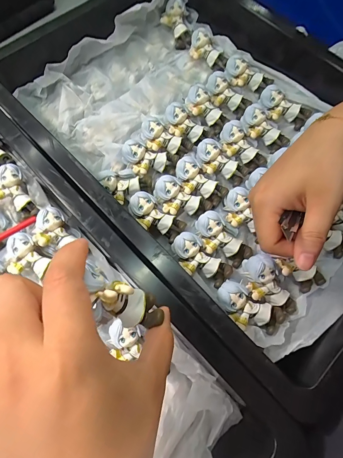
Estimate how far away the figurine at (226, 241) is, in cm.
28.9
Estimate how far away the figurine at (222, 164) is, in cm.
31.5
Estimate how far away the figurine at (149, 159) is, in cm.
31.6
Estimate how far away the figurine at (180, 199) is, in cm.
29.7
